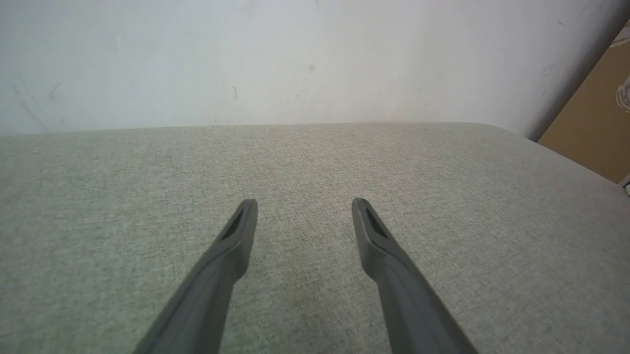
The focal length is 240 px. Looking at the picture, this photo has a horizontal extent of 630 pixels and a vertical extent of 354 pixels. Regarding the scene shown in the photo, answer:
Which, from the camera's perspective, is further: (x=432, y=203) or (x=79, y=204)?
(x=432, y=203)

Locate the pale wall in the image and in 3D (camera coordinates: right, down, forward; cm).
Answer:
(295, 59), at (-2.7, -18.0, 38.9)

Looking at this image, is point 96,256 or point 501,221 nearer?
point 96,256

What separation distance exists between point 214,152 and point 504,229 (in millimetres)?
234

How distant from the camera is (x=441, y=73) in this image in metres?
0.529

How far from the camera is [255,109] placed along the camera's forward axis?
413 millimetres

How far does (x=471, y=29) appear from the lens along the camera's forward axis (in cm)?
48.9

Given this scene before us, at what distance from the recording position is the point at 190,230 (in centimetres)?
13.1

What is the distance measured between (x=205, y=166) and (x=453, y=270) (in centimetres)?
18.0

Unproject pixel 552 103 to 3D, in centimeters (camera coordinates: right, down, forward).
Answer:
(85.3, -24.2, 82.1)

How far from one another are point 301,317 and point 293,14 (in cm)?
38.2

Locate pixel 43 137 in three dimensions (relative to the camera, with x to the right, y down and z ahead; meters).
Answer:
(-0.234, -0.029, 0.200)

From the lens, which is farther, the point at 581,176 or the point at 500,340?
the point at 581,176

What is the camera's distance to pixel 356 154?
0.243 metres

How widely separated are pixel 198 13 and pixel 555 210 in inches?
17.61

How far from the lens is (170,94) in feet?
1.144

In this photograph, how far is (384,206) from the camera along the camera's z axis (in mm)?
174

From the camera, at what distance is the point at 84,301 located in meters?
0.093
